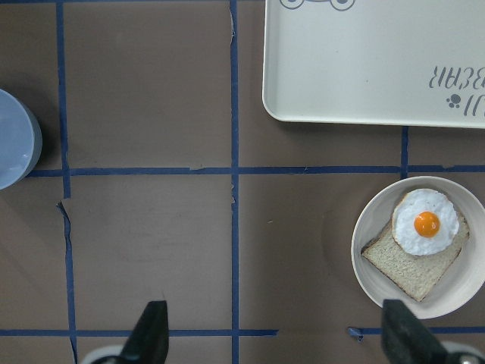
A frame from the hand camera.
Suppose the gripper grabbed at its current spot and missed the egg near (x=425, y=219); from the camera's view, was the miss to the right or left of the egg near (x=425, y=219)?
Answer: left
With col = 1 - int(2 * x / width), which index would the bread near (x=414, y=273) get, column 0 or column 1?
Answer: column 0
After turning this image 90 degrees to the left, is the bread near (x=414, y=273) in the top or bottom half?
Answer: top
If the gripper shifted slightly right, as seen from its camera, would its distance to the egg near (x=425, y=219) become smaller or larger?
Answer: smaller
